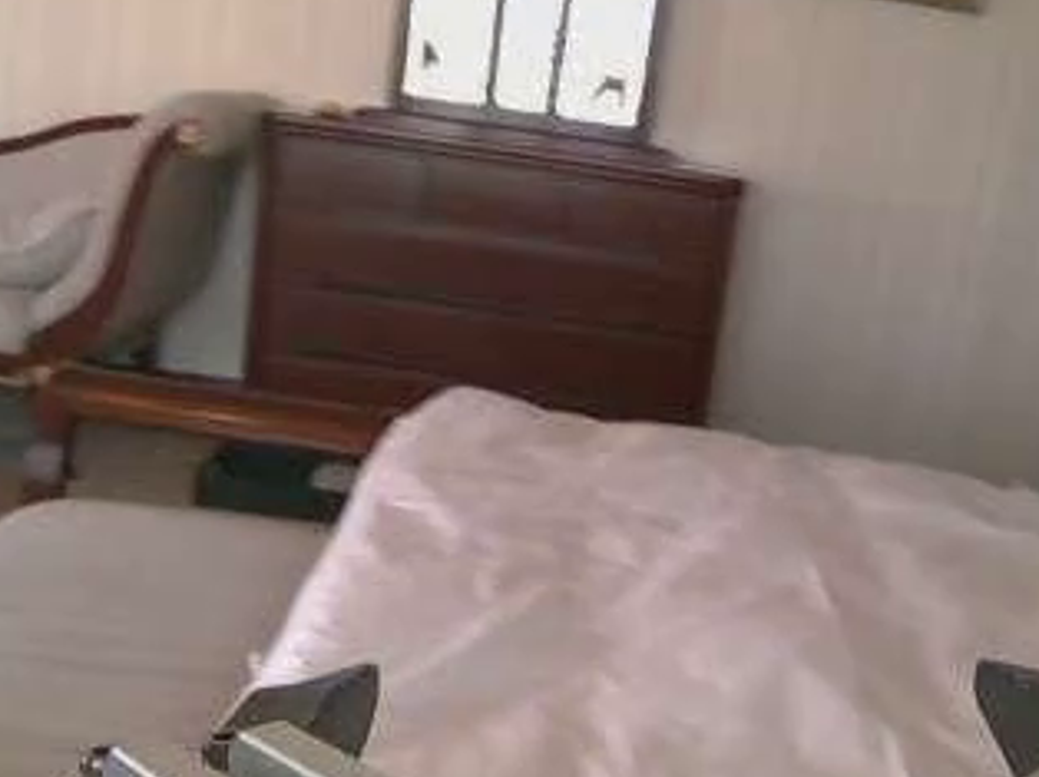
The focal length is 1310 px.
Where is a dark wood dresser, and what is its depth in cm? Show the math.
Position in the image: (431, 256)
Endpoints: (257, 251), (722, 286)
Apparent span = sqrt((722 - 257)**2 + (286 - 251)**2) = 466 px
Physical span ~ 112.0 cm
Distance = focal length * physical span / apparent span = 1310 * 112.0 / 466 = 314.8 cm
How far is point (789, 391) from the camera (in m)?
3.740
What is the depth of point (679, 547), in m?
1.283
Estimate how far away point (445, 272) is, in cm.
314.1
